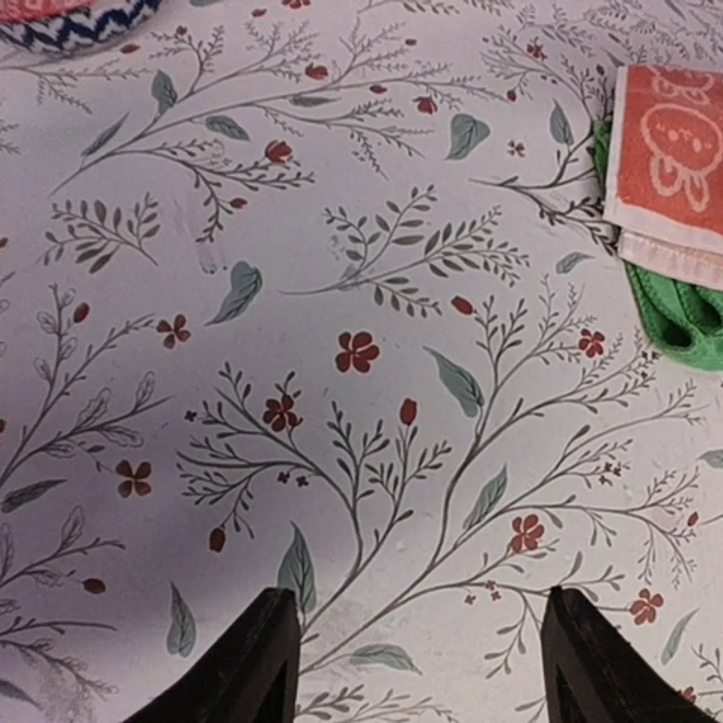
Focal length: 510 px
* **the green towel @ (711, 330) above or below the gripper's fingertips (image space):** above
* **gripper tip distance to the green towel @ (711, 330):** 200 mm
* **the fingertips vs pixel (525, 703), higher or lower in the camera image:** higher
